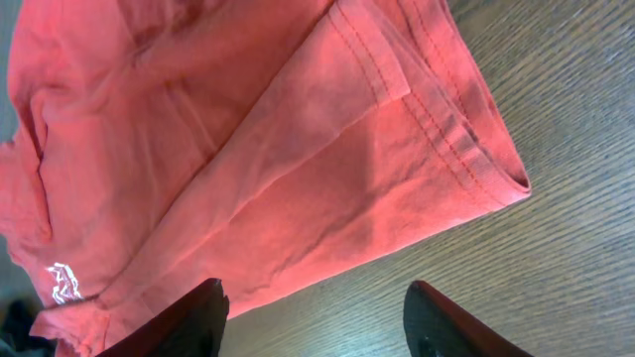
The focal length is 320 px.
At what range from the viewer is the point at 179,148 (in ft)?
0.803

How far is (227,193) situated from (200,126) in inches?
2.02

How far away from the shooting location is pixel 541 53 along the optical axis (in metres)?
0.124

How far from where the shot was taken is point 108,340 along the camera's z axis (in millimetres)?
414

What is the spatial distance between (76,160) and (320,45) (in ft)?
1.002

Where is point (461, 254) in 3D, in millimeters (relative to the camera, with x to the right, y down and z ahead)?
(73, 38, 159)

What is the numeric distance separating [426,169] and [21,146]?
0.449 metres

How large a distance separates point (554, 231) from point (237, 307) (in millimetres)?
220

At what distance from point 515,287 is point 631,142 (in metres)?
0.076

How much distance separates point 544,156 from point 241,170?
0.164 meters

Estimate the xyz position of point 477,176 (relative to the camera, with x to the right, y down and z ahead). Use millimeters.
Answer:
(74, -1, 145)

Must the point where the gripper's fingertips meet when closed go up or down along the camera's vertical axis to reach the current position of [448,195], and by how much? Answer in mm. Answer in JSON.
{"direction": "up", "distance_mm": 26}

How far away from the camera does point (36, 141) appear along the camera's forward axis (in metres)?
0.350

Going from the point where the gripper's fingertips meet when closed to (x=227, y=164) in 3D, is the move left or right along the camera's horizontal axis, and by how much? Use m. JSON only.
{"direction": "left", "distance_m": 0.059}

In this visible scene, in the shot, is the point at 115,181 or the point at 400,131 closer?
the point at 400,131

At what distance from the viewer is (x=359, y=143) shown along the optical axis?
169mm

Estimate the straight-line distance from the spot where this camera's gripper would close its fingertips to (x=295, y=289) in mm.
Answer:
132

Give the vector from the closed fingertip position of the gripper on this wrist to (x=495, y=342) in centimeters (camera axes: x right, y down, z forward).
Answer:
(3.4, -0.4, -3.6)

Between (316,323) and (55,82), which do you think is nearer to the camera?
(316,323)

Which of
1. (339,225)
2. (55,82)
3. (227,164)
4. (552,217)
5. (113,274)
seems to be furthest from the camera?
(113,274)

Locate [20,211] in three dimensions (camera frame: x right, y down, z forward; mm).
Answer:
(-416, 48, 451)

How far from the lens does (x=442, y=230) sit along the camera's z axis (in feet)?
0.527

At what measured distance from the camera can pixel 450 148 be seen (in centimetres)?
14.8

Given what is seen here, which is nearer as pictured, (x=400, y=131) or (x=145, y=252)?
(x=400, y=131)

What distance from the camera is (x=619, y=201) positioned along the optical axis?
0.405 ft

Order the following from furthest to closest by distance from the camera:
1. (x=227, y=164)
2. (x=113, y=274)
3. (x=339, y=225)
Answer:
(x=113, y=274) → (x=227, y=164) → (x=339, y=225)

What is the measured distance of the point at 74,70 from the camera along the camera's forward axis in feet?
0.942
